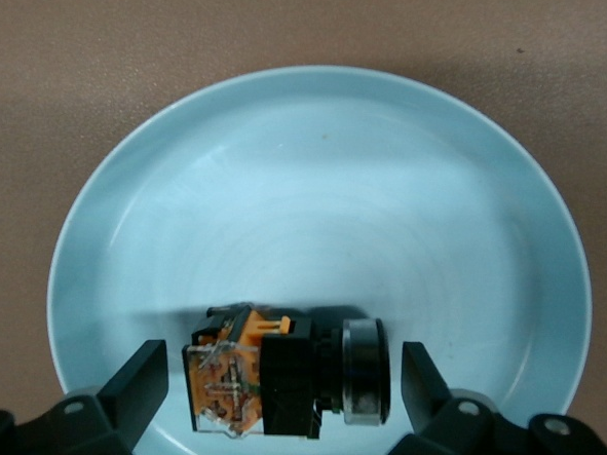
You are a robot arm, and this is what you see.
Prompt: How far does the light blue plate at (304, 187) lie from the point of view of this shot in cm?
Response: 13.8 centimeters

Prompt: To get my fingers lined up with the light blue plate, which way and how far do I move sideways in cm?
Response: right: 0.9 centimeters

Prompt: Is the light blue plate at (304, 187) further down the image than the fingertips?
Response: no

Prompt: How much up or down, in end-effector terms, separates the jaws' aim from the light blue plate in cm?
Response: up: 7.3 centimeters

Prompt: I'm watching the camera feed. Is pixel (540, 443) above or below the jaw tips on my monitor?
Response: below

